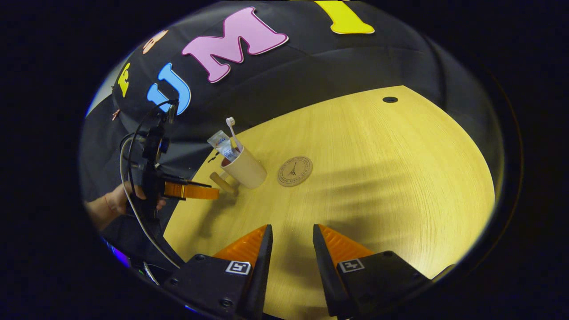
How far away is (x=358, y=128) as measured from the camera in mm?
311

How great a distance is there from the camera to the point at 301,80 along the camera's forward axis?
442 millimetres

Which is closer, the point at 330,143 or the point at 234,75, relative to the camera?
the point at 330,143

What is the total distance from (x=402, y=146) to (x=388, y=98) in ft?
0.862

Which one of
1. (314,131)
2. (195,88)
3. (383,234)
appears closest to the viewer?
(383,234)

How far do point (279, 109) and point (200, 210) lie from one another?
555 millimetres

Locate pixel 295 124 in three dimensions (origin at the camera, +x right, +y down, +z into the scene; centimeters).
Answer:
(3.9, -16.0, 48.4)

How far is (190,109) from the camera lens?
549 millimetres

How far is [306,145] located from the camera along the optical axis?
371 millimetres

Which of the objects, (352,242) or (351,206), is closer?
(352,242)

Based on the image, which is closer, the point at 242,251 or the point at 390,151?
the point at 242,251

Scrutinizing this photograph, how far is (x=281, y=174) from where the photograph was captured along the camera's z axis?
339 mm

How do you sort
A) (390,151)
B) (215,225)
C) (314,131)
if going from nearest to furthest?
(390,151)
(215,225)
(314,131)

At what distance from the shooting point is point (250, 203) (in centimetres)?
31.9

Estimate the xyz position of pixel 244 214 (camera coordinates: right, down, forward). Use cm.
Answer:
(-9.3, 13.1, 30.2)

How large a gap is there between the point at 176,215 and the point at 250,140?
1.799 ft

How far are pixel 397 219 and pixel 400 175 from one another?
0.085 meters

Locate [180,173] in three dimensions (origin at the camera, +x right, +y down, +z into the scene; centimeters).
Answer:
(-82.3, 7.8, 90.8)

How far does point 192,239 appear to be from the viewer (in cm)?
32.9

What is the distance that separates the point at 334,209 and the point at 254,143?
421mm

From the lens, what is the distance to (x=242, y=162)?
1.012 ft

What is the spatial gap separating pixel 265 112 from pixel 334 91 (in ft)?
1.030

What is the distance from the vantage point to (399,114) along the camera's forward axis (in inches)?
10.31
